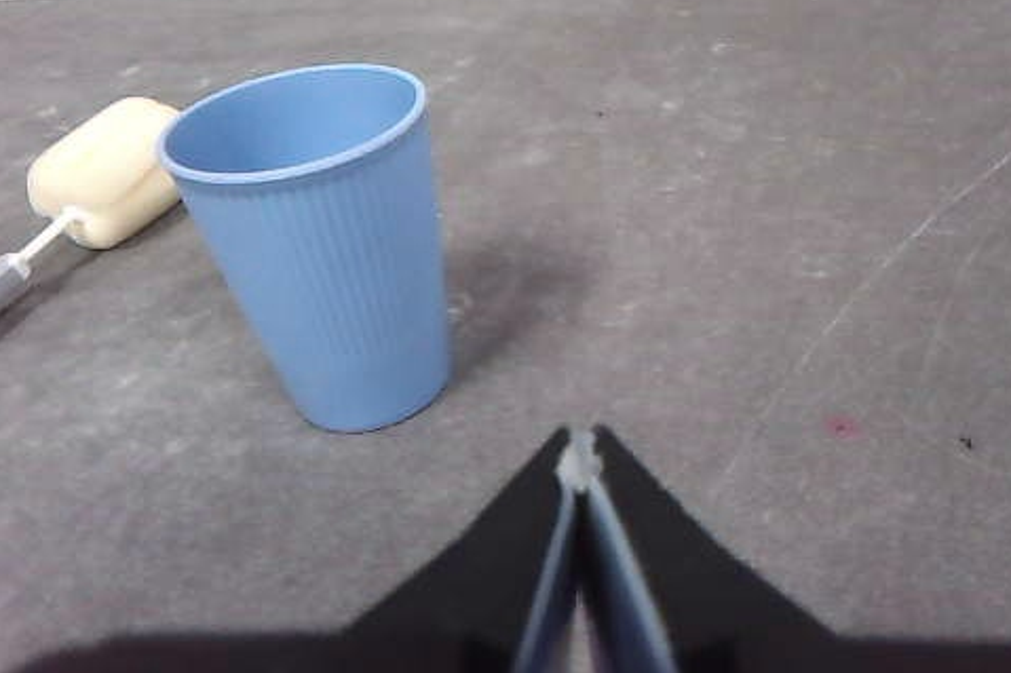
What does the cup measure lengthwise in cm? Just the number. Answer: 12.1
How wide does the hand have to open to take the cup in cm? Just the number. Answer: 6.7
